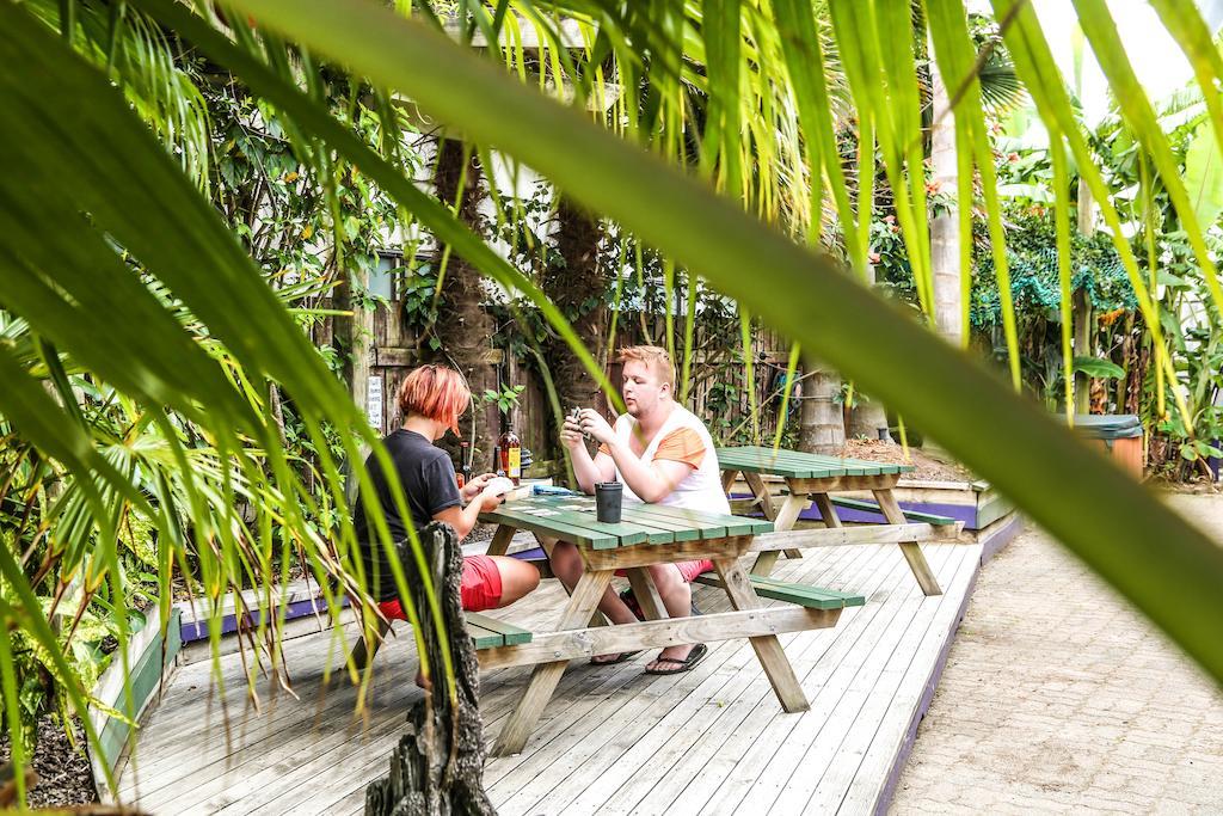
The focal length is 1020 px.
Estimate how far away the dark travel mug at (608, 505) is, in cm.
390.0
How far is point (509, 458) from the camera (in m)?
4.875
